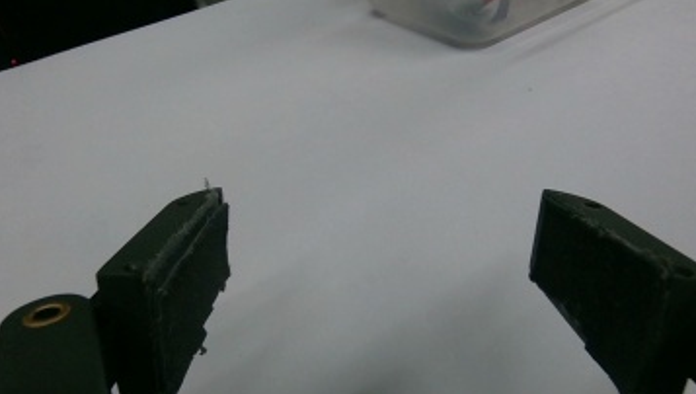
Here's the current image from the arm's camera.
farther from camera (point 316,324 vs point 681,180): Point 681,180
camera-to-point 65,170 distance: 23.6 cm
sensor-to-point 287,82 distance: 28.2 cm
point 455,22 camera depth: 28.1 cm
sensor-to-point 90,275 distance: 17.6 cm
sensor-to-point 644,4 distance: 31.3 cm
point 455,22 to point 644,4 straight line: 15.6 cm
